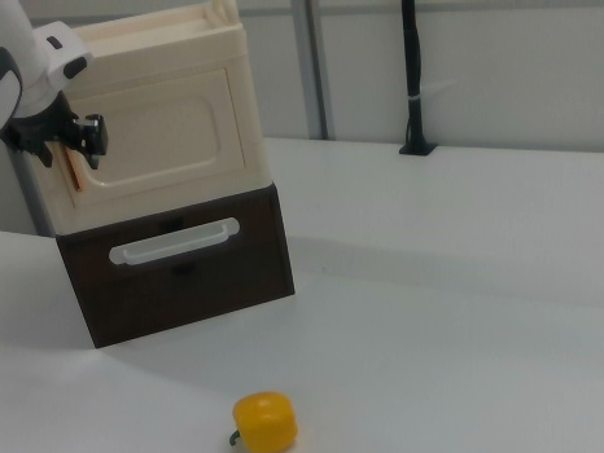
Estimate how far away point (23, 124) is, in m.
0.963
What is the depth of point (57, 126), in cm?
98.6
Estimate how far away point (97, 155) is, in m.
1.095
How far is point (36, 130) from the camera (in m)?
0.974
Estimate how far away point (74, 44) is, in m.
0.937
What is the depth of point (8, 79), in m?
0.823
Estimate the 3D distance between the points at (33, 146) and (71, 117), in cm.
8.3
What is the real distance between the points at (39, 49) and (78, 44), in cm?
5.9
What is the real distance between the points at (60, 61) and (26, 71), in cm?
5.4
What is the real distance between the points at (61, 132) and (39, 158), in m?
0.089
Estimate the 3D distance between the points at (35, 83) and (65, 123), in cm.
10.1
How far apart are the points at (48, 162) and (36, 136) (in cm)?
12.9
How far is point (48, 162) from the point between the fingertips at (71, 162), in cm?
3.1
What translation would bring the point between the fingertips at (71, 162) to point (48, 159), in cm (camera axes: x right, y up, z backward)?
-3.0, 0.2, 0.8
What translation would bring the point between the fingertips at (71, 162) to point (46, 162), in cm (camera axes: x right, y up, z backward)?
-3.1, -0.3, 1.7
